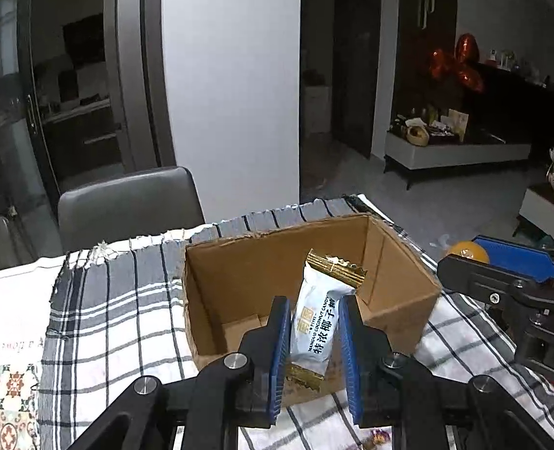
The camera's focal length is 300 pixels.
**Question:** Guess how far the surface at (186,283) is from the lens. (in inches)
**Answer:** The distance from the camera to the surface at (186,283) is 10.9 inches.

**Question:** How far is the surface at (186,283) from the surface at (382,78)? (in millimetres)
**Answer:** The distance separating the surface at (186,283) and the surface at (382,78) is roughly 2627 millimetres.

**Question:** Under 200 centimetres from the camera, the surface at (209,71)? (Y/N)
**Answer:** Y

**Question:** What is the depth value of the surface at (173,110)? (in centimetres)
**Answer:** The surface at (173,110) lies at roughly 118.1 centimetres from the camera.

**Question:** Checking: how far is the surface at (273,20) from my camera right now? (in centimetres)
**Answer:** The surface at (273,20) lies at roughly 107.1 centimetres from the camera.

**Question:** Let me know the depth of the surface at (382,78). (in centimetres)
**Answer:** The surface at (382,78) has a depth from the camera of 229.9 centimetres.

